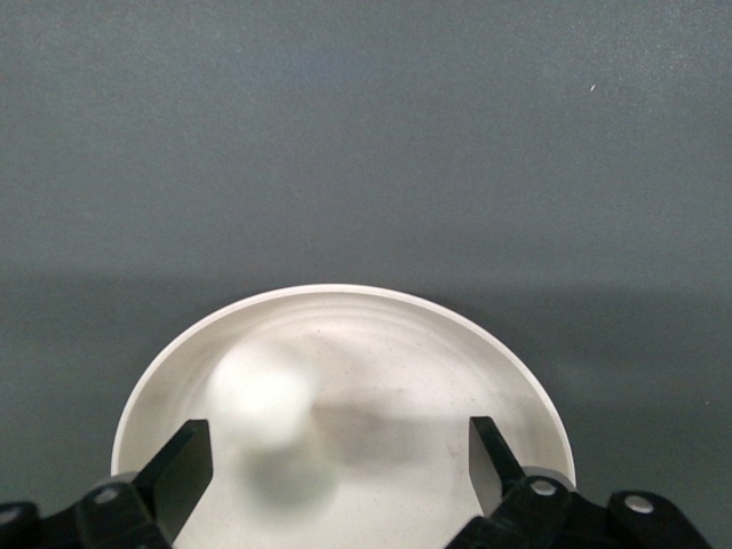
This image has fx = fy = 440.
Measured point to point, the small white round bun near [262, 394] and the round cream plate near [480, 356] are 100 millimetres apart.
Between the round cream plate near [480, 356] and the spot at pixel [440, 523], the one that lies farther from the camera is the spot at pixel [440, 523].
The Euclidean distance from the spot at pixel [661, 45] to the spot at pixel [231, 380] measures 224 millimetres.
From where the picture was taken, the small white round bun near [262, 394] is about 205 millimetres away.
